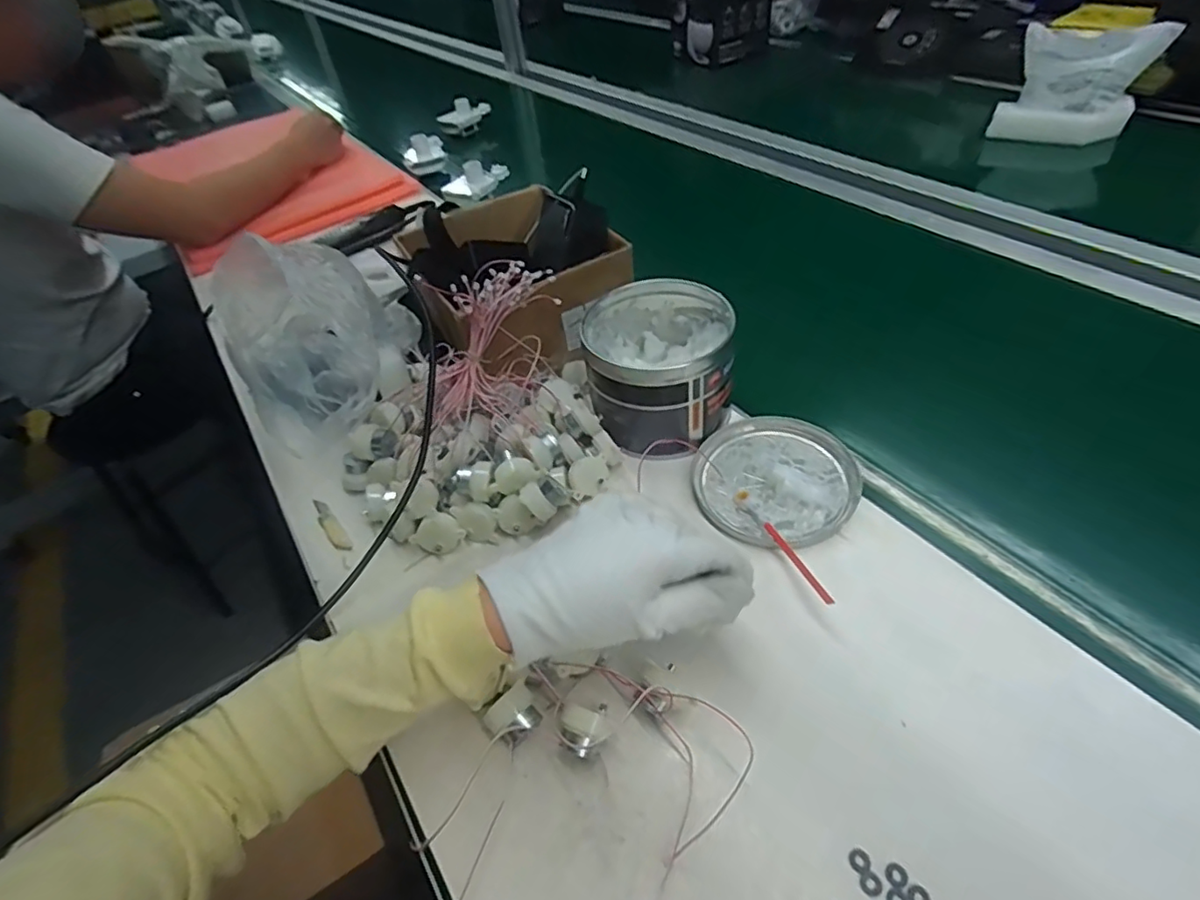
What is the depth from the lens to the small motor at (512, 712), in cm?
36.6
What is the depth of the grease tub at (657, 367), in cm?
53.1
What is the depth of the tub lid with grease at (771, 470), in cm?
49.0
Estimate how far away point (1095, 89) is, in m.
0.797
